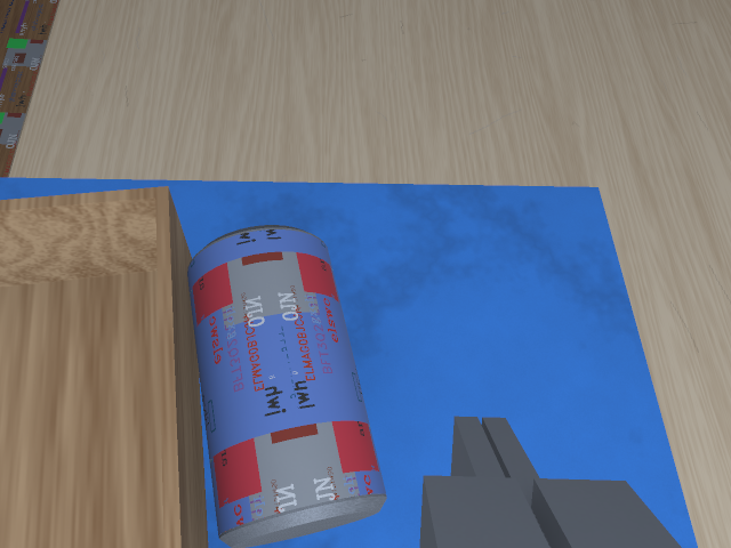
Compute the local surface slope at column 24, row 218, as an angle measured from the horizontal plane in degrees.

90°

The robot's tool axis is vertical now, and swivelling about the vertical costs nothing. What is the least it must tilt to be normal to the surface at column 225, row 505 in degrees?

58°

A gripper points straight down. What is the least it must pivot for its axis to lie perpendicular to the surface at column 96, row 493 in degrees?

0°

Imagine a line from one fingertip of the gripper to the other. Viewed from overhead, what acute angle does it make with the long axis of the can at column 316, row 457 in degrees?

75°

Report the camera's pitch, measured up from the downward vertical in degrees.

28°

